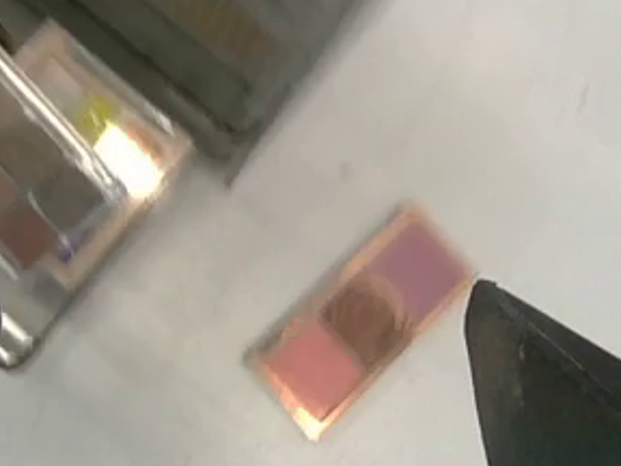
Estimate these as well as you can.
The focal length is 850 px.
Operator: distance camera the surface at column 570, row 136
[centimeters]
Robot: 42.3 centimeters.
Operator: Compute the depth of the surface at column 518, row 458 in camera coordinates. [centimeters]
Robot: 12.5 centimeters.
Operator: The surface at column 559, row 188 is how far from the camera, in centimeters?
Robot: 41.7 centimeters.
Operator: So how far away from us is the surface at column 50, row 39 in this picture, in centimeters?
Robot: 30.1 centimeters.
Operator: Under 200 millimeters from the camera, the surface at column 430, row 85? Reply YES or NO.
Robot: NO.
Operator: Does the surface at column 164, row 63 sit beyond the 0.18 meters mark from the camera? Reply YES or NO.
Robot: YES.
